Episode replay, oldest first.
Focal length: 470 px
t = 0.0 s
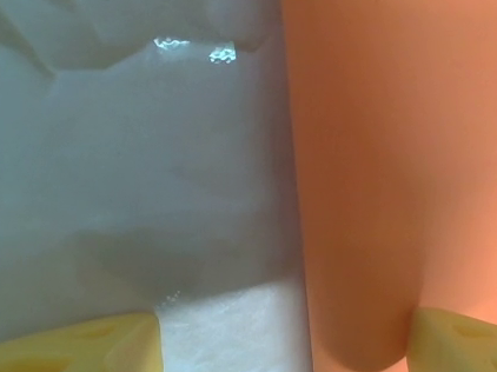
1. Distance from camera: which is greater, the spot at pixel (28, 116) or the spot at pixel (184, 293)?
the spot at pixel (184, 293)
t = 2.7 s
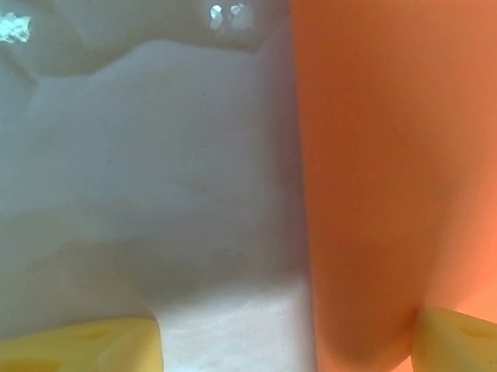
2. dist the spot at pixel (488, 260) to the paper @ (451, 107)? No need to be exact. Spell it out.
four centimetres
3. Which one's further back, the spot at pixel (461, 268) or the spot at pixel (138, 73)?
the spot at pixel (461, 268)
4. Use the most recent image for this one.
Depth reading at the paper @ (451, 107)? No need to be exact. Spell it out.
nine centimetres
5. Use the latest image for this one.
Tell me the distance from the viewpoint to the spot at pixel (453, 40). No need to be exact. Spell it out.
eight centimetres
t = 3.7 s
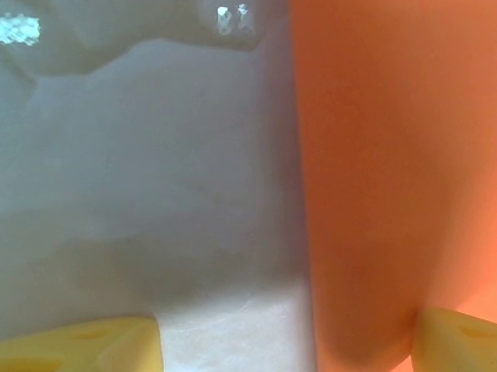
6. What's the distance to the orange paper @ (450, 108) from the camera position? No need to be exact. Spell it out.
nine centimetres
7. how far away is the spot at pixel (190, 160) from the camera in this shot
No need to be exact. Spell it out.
eight centimetres
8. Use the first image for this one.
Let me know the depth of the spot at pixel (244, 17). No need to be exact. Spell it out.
eight centimetres
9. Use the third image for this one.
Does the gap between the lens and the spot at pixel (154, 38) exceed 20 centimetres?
no
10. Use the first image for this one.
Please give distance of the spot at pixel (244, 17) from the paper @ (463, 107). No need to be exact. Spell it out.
four centimetres
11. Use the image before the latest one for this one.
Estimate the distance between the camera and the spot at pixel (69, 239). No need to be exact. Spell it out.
eight centimetres
